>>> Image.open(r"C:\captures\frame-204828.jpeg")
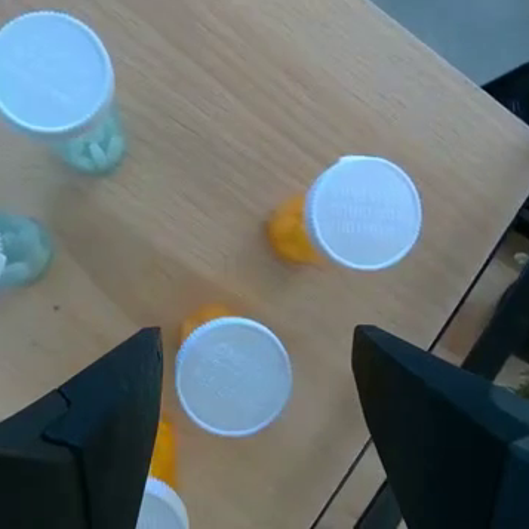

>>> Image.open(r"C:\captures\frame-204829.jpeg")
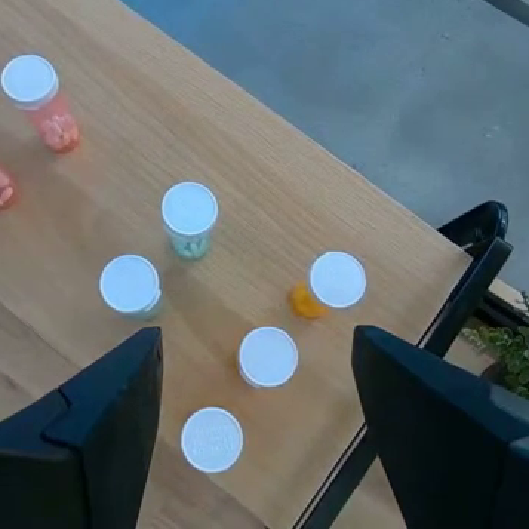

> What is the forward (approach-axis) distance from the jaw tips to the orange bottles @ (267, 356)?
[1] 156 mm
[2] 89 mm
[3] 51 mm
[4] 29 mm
2
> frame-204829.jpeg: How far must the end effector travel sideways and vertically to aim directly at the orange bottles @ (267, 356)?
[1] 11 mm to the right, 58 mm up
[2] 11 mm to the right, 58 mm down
2
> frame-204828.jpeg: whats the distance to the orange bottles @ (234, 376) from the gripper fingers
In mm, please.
10 mm
